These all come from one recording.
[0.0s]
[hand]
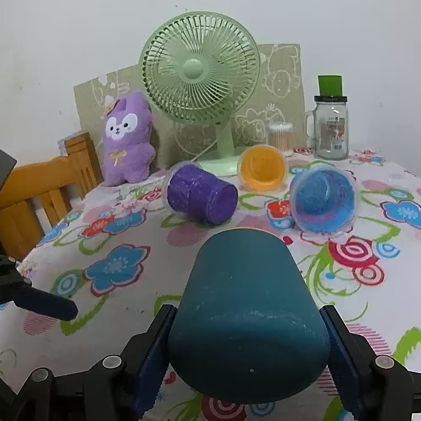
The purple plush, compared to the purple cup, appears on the left side in the image.
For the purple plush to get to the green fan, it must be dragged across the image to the right.
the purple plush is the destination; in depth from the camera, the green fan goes farther
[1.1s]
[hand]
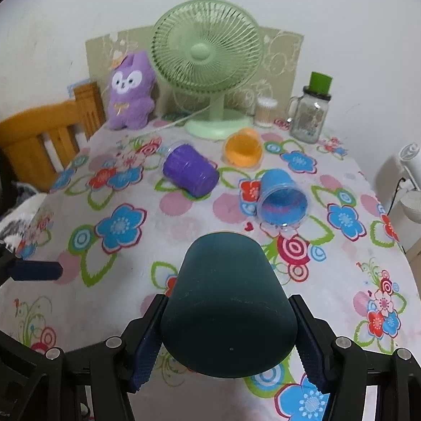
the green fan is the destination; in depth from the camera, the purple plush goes closer
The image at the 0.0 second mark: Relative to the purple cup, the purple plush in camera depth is farther.
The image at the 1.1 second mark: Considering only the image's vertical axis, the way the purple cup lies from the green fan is down.
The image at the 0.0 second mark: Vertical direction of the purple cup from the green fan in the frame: down
